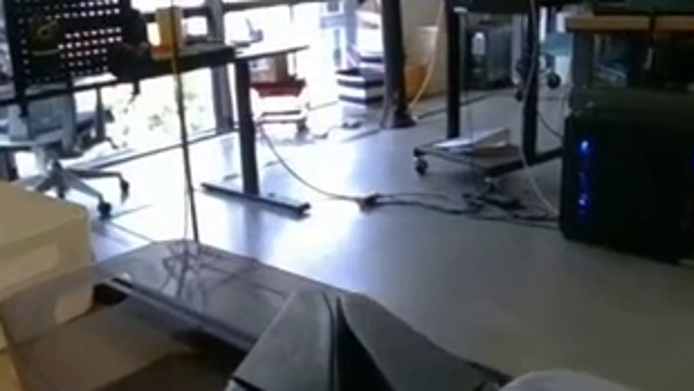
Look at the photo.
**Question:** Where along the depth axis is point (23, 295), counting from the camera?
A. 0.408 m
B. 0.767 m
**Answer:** A

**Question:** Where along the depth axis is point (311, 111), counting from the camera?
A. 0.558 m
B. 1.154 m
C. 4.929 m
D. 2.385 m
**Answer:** C

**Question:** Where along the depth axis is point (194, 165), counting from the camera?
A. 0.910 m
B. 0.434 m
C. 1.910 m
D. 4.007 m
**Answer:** D

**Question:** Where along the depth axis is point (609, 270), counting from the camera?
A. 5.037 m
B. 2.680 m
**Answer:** B

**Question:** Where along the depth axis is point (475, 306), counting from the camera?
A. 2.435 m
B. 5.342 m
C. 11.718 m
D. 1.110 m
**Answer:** A

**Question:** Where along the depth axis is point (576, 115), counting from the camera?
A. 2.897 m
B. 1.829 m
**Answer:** A

